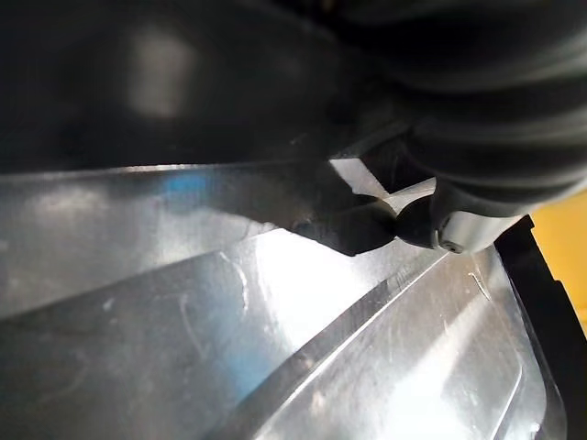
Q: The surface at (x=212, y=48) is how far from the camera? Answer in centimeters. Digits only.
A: 3.7
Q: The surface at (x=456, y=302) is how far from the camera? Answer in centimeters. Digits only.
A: 11.9
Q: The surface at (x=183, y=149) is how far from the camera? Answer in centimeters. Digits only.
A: 5.7
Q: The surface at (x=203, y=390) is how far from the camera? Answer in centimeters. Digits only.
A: 5.0
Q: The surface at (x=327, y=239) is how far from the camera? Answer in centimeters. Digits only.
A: 8.1
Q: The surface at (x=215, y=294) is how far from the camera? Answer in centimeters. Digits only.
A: 5.6
